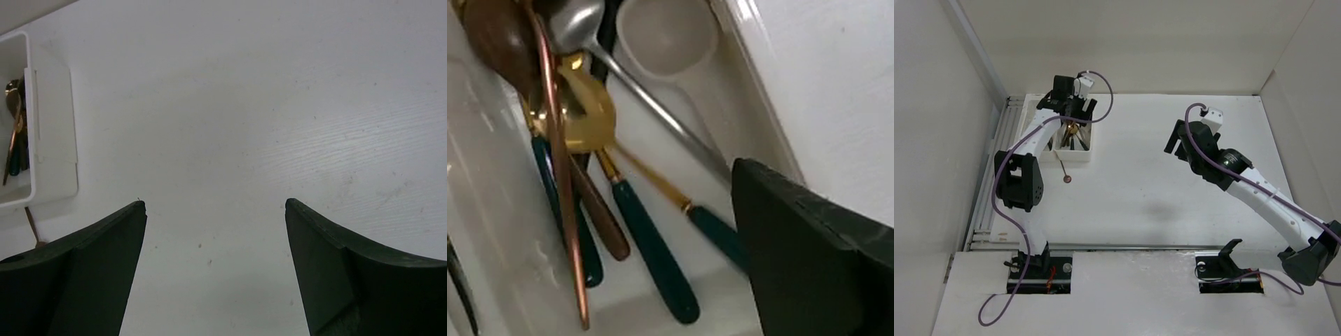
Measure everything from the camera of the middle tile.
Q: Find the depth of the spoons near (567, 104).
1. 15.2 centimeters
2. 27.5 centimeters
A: 2
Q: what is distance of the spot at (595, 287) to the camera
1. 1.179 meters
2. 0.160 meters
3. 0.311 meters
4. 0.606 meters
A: 3
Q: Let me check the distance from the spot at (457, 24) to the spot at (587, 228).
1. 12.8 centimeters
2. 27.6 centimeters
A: 1
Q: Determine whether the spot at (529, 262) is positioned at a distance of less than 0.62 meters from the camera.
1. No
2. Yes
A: 2
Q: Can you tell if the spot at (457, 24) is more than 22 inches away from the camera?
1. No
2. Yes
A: 1
